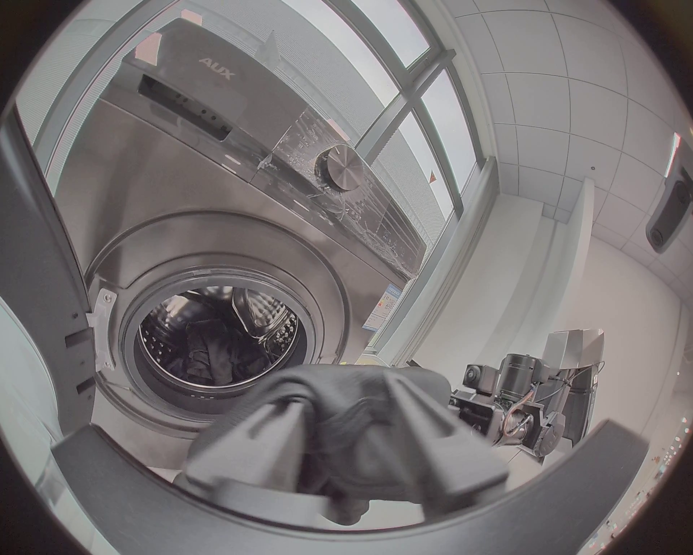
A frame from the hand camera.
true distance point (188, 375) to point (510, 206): 347.9 cm
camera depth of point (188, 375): 30.3 cm
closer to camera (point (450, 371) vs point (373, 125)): point (373, 125)
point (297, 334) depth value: 35.5 cm
